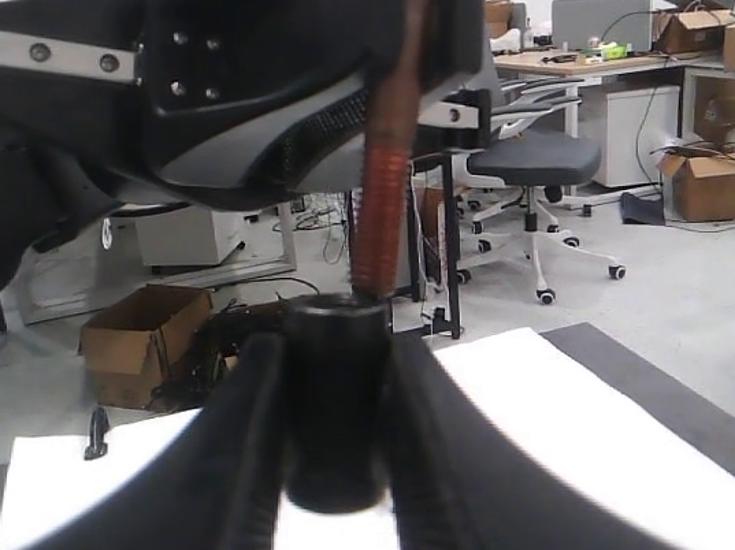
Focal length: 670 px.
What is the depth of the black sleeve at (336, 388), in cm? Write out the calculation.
Real span ≈ 3.4 cm
Edges: (336, 294), (336, 513)
Span in the image = 513 - 294 = 219 px
Depth = focal length * real span / span in the image = 670 * 3.4 / 219 = 10.4 cm
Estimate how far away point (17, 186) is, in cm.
25.8
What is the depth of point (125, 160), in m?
0.18
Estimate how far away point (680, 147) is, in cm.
339.8
